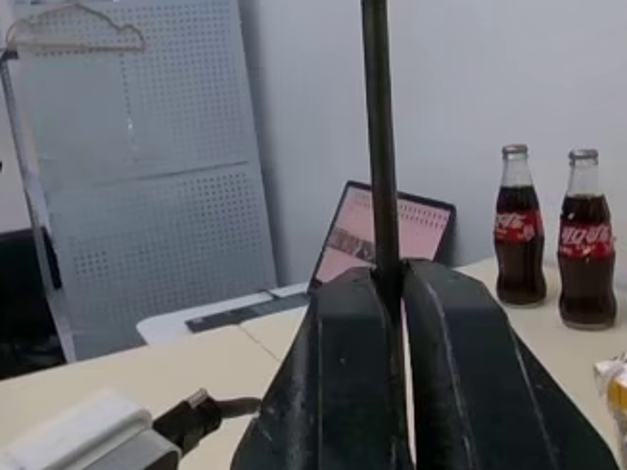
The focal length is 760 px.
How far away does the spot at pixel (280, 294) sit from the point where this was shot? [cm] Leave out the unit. 140.5
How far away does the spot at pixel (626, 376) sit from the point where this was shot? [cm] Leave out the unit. 42.4
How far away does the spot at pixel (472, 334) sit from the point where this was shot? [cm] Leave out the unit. 7.6
